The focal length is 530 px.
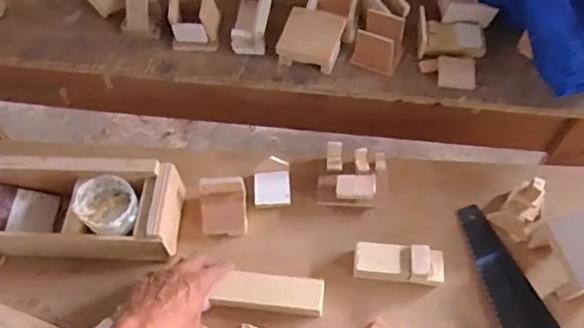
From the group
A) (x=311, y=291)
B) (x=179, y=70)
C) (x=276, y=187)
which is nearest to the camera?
(x=311, y=291)

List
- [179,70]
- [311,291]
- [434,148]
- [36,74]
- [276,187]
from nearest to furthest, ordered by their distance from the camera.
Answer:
[311,291], [276,187], [179,70], [36,74], [434,148]

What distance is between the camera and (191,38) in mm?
788

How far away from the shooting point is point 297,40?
0.763m

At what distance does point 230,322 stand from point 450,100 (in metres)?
0.428

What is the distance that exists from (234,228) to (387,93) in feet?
0.963

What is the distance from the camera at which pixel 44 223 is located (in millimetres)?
679

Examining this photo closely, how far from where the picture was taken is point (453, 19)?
0.797 m

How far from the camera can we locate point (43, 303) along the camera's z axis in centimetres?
65.2

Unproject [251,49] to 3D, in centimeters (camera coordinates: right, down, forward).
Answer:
(-6.1, -17.1, 78.5)

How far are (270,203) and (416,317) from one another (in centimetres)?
23.0

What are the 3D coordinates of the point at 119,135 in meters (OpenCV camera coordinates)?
(-0.545, -0.091, 1.670)

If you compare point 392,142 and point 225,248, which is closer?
point 225,248

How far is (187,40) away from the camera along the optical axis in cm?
79.4

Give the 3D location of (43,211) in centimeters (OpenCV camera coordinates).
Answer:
(-32.0, 6.1, 67.9)

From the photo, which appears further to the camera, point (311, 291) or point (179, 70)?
point (179, 70)

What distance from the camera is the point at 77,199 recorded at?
24.27 inches

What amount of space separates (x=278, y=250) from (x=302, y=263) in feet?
0.116

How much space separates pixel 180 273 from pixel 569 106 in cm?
57.3

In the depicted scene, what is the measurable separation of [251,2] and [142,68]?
194mm

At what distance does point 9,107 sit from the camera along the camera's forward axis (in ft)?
5.323

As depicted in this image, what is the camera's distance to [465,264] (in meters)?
0.654

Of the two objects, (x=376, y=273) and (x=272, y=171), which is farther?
(x=272, y=171)
